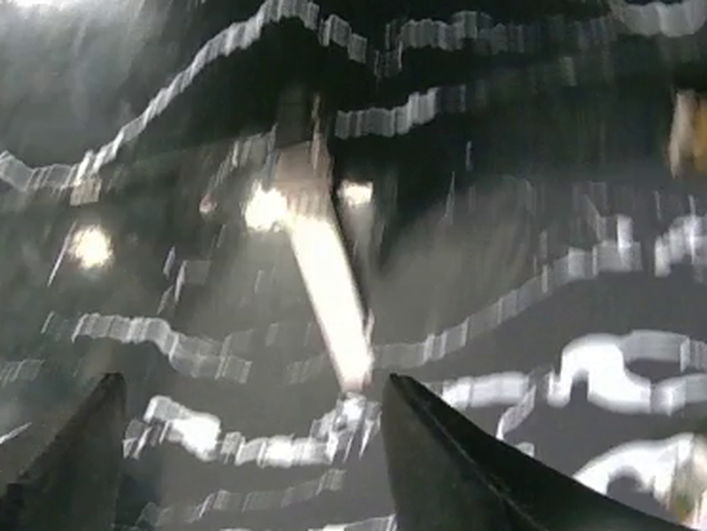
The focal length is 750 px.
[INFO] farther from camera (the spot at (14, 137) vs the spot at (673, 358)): spot at (673, 358)
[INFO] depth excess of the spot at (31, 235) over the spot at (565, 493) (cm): 6.7
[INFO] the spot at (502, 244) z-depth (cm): 16.2
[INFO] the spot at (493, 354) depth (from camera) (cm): 18.0
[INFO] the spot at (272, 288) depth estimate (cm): 16.7
